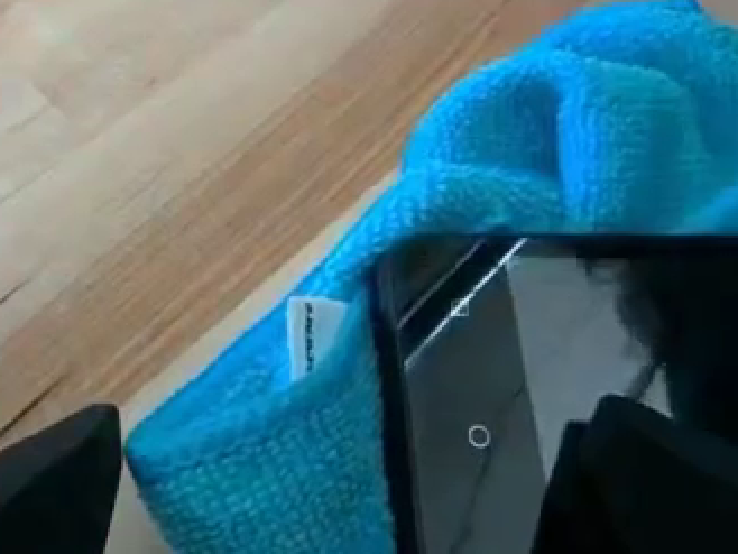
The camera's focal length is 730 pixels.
Vertical direction in the photo, the phone at (530, 326) to the cloth at (631, 131): up.
To avoid the cloth at (631, 131), the gripper should sidestep left.
For it to be horizontally centred in the picture, the phone at (530, 326) would have to travel to the left.
